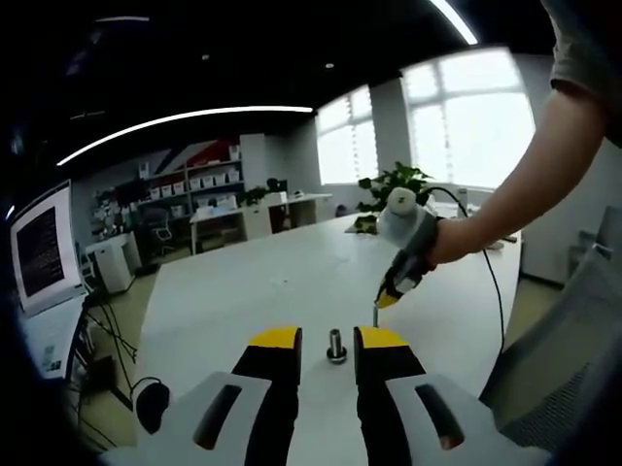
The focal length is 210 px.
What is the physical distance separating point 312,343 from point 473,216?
356mm

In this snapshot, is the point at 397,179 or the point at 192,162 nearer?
the point at 397,179

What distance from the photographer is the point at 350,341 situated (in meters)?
0.362

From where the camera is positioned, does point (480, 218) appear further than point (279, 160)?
No

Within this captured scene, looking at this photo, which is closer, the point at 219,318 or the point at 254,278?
the point at 219,318

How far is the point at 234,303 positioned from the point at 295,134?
224.01 inches

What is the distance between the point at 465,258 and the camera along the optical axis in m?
0.636

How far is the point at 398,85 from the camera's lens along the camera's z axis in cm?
234.9

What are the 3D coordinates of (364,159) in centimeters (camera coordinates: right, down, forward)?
(73.5, -142.0, 352.6)

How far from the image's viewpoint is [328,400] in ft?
0.776

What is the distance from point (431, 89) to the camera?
79.22 inches

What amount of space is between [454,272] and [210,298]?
0.769 meters

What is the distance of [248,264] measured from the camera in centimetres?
79.9

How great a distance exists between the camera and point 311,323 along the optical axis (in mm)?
426

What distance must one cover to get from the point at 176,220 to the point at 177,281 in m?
4.857

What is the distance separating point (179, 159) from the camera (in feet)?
13.968

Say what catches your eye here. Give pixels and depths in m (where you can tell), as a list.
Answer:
- thin threaded stud [376, 316]: 0.373 m
- monitor [43, 250]
- white table [243, 291]: 0.582 m
- short bolt [336, 346]: 0.304 m

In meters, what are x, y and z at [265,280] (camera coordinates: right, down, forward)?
(-0.196, 0.142, 0.655)
